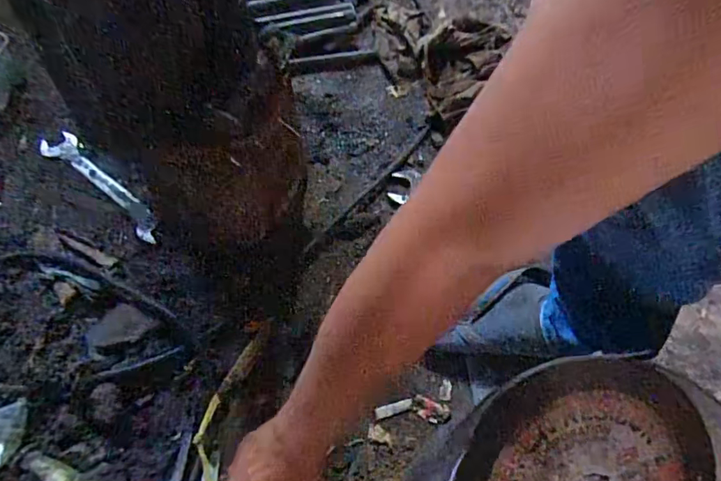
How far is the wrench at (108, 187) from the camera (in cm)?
65.7
